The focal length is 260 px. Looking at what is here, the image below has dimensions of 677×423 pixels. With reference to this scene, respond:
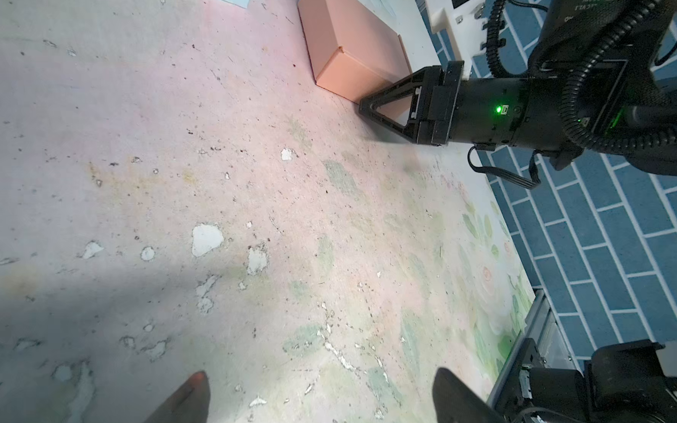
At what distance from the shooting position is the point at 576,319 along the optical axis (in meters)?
0.59

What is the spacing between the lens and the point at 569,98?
22.7 cm

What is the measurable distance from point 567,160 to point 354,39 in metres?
0.24

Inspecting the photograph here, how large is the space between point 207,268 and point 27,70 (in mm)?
131

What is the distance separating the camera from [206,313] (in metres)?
0.14

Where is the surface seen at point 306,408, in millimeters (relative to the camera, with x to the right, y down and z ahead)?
(-22, 124, 163)

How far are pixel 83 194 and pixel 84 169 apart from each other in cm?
1.3

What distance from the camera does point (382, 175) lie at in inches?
12.68

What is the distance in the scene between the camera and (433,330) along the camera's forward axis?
0.945 ft

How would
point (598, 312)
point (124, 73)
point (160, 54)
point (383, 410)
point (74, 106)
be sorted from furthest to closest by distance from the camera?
point (598, 312) → point (383, 410) → point (160, 54) → point (124, 73) → point (74, 106)

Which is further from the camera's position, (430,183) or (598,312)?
(598,312)

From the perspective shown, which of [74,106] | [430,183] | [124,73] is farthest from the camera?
[430,183]

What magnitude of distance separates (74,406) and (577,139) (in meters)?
0.36

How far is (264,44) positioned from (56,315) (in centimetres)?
25.2

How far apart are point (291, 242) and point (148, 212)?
0.10 m

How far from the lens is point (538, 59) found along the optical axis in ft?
0.79

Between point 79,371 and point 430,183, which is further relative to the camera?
point 430,183

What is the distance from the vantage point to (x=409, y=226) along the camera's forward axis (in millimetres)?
325

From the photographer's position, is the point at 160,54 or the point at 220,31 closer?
the point at 160,54

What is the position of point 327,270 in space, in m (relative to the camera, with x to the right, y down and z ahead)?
(-0.010, 0.048, 0.215)

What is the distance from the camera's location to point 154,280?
0.13 m

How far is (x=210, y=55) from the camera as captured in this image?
0.686 ft

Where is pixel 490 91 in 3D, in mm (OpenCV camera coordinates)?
(139, -103, 259)
